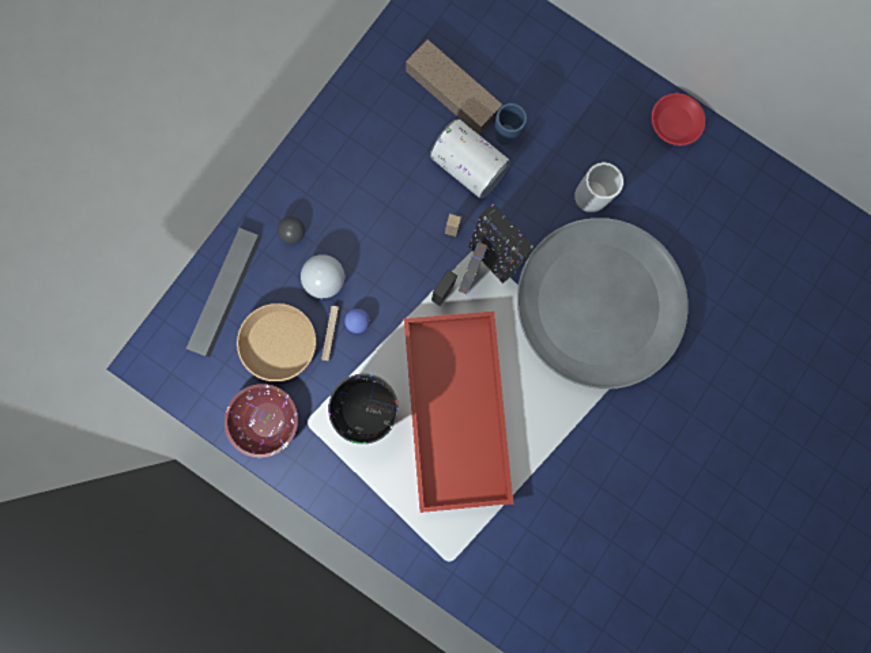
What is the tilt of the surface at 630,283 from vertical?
90°
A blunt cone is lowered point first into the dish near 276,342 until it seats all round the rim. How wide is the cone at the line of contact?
114 millimetres
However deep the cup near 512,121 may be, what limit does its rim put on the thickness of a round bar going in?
41 millimetres
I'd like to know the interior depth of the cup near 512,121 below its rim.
58 millimetres
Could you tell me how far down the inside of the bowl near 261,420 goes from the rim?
39 millimetres
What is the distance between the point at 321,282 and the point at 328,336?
91 millimetres
